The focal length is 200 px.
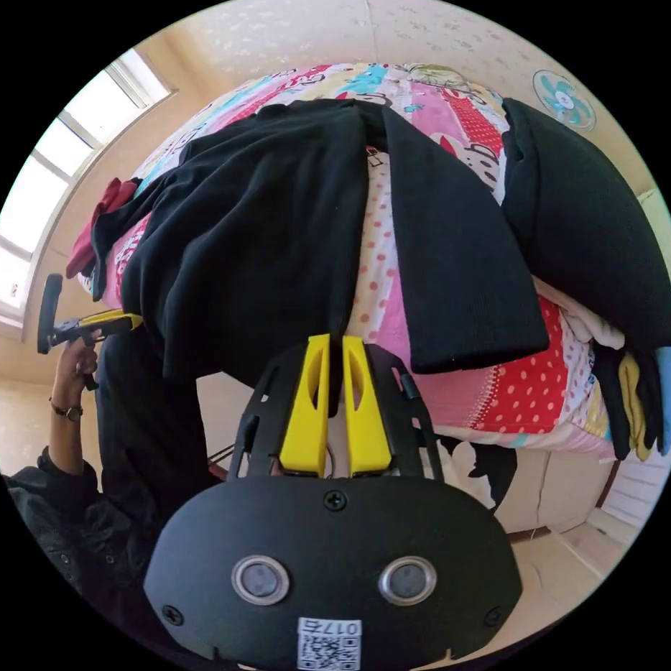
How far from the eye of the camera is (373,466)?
57 mm

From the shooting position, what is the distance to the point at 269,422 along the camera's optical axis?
2.75 inches

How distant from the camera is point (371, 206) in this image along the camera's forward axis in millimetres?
248

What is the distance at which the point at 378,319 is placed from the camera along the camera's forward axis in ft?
0.674

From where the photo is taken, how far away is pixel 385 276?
214mm

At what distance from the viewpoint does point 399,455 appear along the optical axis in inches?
2.33

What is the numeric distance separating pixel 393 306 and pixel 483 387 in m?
0.135

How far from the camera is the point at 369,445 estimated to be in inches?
2.48

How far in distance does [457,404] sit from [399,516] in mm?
193

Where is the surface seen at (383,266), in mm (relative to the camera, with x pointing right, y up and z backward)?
(54, 78, -218)

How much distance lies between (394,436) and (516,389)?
0.716ft

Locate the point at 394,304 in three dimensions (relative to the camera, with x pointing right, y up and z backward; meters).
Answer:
(0.061, 0.032, -0.203)

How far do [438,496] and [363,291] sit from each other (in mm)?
198

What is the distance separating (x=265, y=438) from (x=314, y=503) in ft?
0.100

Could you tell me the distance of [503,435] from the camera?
0.576 ft

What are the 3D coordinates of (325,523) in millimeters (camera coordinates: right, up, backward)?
(-3, -47, -37)

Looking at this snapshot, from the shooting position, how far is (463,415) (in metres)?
0.190

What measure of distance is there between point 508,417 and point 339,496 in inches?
9.73
